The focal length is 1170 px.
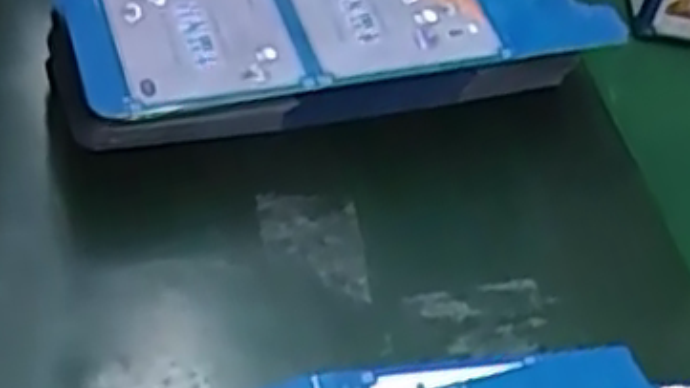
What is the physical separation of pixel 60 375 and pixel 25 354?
1.6cm

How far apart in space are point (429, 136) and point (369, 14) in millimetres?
69

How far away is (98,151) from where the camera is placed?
1.649 ft

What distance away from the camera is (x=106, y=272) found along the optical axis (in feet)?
1.558

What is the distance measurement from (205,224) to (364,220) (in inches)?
2.68

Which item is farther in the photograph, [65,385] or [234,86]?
[234,86]

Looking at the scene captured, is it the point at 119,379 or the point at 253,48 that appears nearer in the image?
the point at 119,379

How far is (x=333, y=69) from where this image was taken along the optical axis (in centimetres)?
48.7

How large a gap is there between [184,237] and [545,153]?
177 mm

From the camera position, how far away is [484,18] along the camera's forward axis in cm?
51.5

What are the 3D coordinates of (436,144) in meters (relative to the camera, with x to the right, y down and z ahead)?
(0.042, -0.023, 0.541)

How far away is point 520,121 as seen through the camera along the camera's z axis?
0.559 m

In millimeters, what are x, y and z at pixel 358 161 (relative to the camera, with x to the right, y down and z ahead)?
(6, -15, 525)

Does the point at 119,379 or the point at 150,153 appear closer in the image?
the point at 119,379

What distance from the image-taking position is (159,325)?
1.504 feet

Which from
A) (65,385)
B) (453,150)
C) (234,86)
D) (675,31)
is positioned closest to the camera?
(65,385)

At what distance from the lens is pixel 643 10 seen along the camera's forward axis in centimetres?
60.6

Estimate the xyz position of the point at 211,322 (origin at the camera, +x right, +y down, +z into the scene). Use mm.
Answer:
(-52, 50, 459)

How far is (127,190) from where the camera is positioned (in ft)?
1.654

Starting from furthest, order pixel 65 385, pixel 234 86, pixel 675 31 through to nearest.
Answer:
pixel 675 31, pixel 234 86, pixel 65 385

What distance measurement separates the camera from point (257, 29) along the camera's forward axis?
49.9 cm

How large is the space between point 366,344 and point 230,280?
0.062 metres

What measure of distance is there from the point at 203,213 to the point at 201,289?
41mm
